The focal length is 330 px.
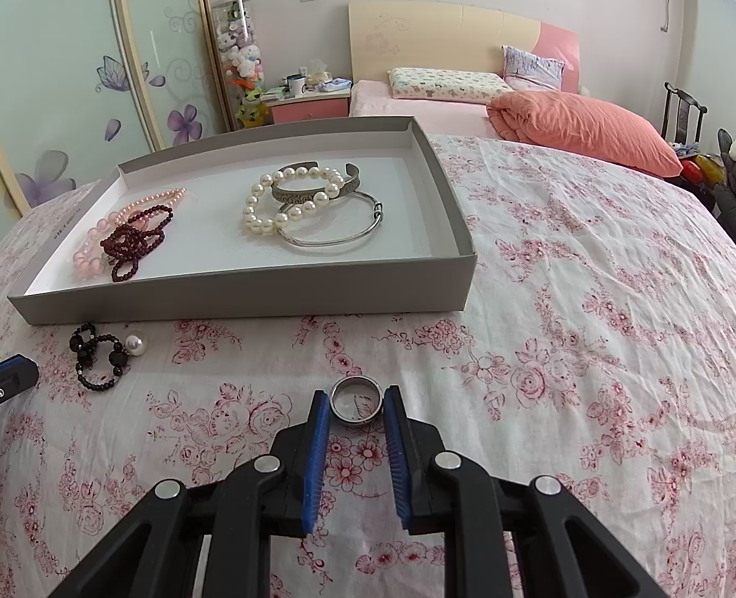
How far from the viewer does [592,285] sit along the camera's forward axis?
169 millimetres

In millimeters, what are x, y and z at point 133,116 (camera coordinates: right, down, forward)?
(-1025, -833, 1024)

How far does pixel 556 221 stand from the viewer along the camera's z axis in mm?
214

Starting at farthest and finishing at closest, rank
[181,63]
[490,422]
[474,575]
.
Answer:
[181,63] > [490,422] > [474,575]

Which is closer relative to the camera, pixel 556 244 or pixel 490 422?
pixel 490 422

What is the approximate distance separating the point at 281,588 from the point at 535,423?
0.382 feet

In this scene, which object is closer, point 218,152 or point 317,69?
point 218,152

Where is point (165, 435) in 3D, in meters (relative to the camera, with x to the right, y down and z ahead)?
(-0.089, 0.059, 0.116)

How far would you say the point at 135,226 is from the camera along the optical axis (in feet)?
0.695

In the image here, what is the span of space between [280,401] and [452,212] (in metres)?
0.126

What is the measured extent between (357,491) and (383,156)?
26.1 cm

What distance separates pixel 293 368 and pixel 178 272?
11.1 centimetres

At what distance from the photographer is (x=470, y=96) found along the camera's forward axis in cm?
138.7

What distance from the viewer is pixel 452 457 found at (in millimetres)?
76

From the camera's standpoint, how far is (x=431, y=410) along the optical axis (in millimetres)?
125

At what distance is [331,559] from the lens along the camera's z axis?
3.40 inches

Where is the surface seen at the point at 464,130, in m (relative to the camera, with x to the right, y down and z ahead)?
(0.379, -0.663, 1.138)

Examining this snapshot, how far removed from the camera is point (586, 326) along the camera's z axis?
14.7 cm

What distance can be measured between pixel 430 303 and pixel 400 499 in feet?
0.314

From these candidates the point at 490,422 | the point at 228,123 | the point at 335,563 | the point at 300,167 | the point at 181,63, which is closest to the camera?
the point at 335,563

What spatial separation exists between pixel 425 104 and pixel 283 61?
1.036 m

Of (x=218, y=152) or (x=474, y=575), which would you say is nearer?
(x=474, y=575)

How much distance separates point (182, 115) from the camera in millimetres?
1387
